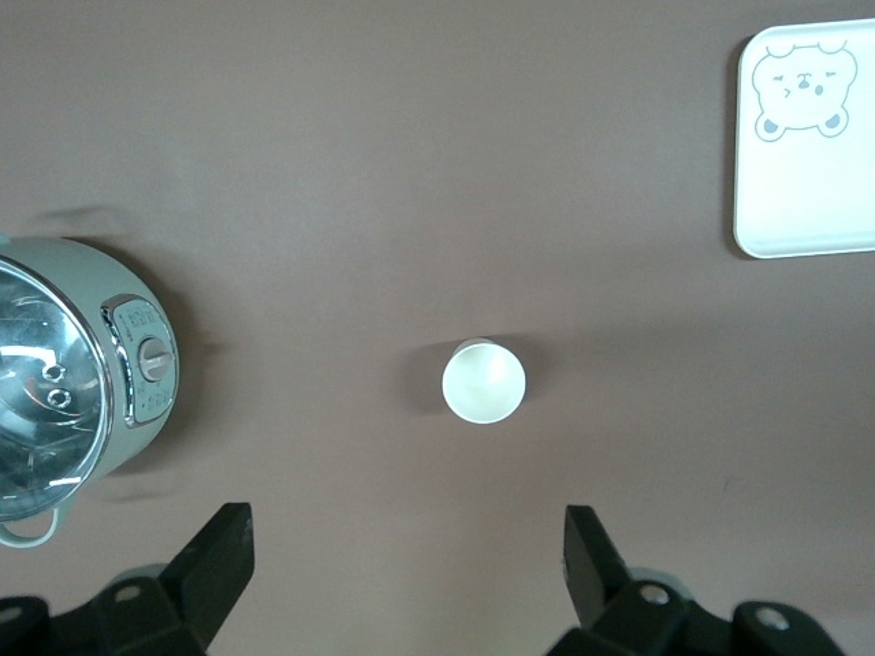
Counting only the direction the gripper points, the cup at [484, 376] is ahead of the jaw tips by 33.9 cm.
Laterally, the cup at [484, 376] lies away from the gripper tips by 5.0 cm right.
